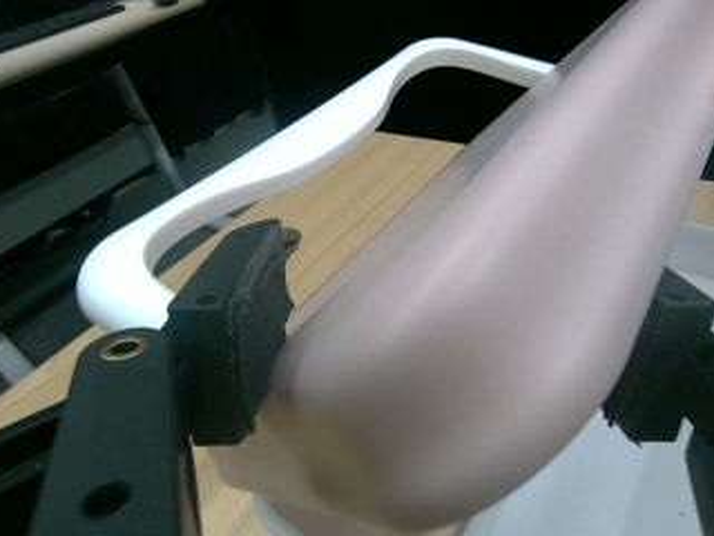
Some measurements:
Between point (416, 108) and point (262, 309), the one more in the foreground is point (262, 309).
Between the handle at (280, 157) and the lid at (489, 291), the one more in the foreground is the lid.
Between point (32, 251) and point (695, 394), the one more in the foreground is point (695, 394).
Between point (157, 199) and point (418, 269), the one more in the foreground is point (418, 269).
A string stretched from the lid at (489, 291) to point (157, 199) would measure 225.2 cm.
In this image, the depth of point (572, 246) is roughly 7.5 cm.
